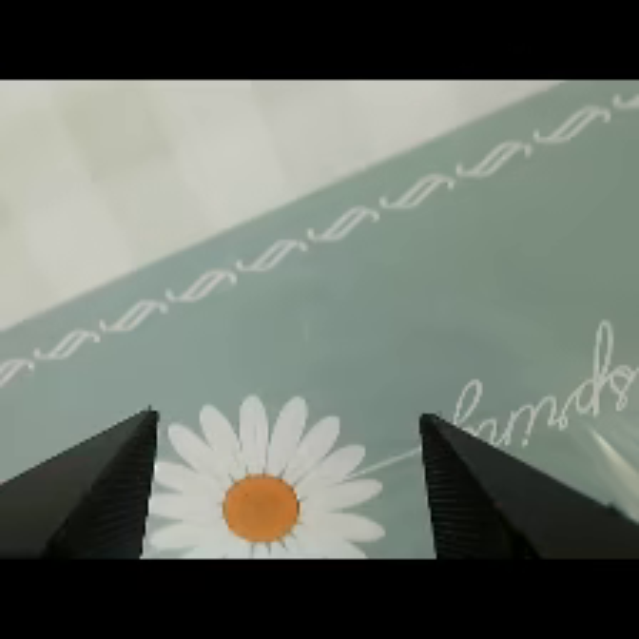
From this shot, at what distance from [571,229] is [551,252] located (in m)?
0.013

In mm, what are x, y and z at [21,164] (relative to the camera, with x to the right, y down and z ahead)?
(-120, -72, 296)

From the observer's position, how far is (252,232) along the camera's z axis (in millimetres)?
305

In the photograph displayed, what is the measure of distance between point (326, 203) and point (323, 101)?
43mm

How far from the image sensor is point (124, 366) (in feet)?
1.056

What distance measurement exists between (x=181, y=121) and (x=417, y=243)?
11.6 centimetres

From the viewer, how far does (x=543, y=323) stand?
316mm

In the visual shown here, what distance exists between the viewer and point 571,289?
0.312 metres

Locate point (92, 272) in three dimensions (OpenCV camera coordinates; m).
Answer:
(-0.093, -0.026, 0.310)

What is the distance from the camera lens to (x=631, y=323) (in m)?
0.316

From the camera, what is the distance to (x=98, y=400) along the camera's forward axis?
1.071 ft

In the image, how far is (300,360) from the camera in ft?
1.054

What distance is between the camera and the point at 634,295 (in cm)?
31.3

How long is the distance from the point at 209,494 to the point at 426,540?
112mm

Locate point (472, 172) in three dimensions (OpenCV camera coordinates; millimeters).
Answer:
(76, -69, 297)

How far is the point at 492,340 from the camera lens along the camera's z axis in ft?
1.045

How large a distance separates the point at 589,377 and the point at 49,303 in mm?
254

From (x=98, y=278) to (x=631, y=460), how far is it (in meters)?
0.270
